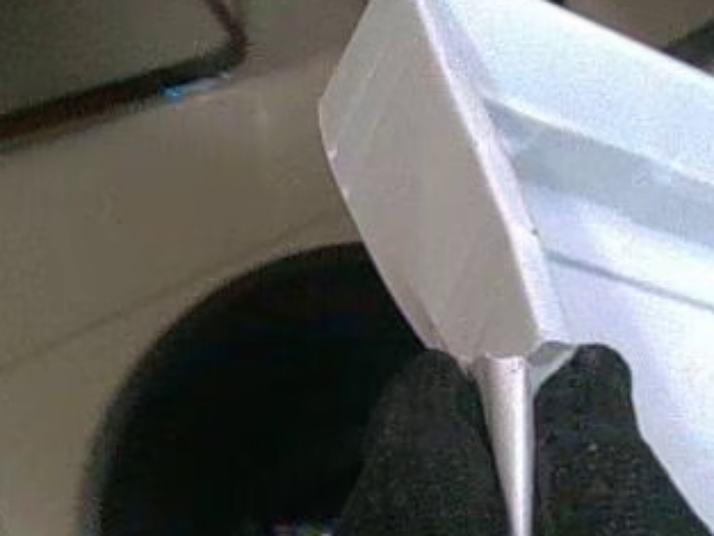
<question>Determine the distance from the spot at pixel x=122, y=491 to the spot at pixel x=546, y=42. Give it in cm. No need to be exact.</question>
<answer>That's roughly 33 cm.</answer>
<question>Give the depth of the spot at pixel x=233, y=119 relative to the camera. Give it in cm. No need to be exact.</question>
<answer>That's 80 cm.</answer>
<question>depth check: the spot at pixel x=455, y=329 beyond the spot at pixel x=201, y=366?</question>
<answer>no</answer>
